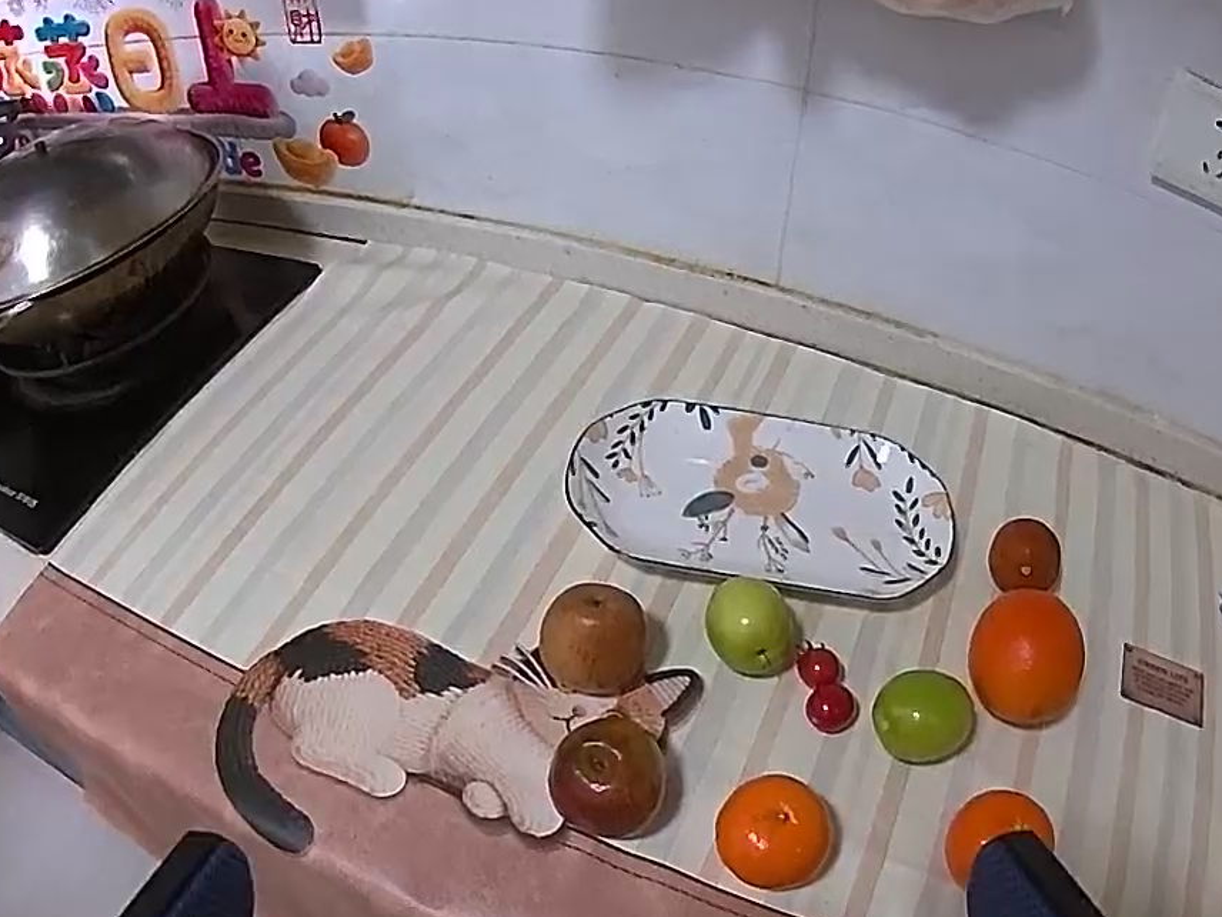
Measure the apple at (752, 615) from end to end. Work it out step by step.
Real span ≈ 5.9 cm
Edges: (752, 579), (752, 676)
Span in the image = 676 - 579 = 97 px
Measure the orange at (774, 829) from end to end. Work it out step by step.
Real span ≈ 6.2 cm
Edges: (774, 774), (774, 889)
Span in the image = 889 - 774 = 115 px
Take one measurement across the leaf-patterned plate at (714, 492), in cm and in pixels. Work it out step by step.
Real span ≈ 28.1 cm
Edges: (568, 467), (954, 529)
Span in the image = sqrt((954 - 568)^2 + (529 - 467)^2) = 391 px
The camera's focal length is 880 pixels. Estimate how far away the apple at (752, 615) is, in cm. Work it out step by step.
Distance from the camera = focal length * real span / span in the image = 880 * 5.9 / 97 = 53.5 cm
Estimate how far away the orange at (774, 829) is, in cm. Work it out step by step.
Distance from the camera = focal length * real span / span in the image = 880 * 6.2 / 115 = 47.4 cm
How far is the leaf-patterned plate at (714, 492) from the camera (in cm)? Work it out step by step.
Distance from the camera = focal length * real span / span in the image = 880 * 28.1 / 391 = 63.2 cm
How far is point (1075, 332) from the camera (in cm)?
62.8
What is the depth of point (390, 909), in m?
0.46
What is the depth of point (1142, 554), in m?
0.61
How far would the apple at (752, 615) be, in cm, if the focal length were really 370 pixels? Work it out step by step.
Distance from the camera = focal length * real span / span in the image = 370 * 5.9 / 97 = 22.5 cm
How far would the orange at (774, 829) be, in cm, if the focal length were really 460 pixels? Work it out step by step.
Distance from the camera = focal length * real span / span in the image = 460 * 6.2 / 115 = 24.8 cm
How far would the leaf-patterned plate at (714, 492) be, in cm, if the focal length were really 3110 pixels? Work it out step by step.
Distance from the camera = focal length * real span / span in the image = 3110 * 28.1 / 391 = 223.5 cm
